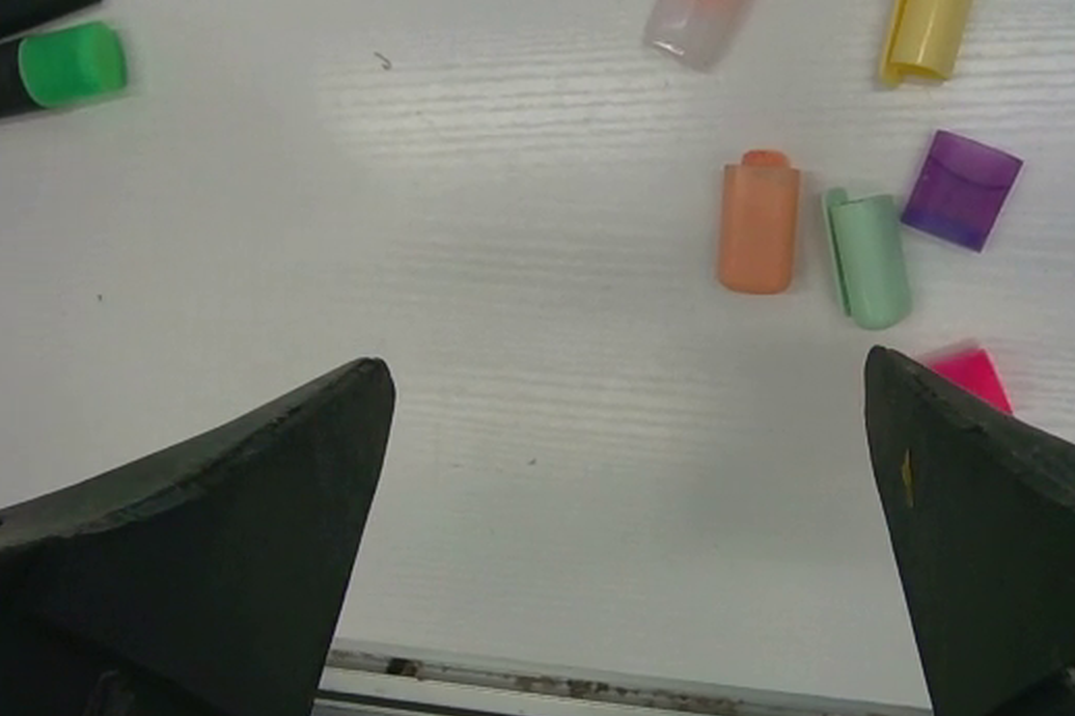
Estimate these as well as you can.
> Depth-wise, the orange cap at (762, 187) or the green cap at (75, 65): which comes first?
orange cap
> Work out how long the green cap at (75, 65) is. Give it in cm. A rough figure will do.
4
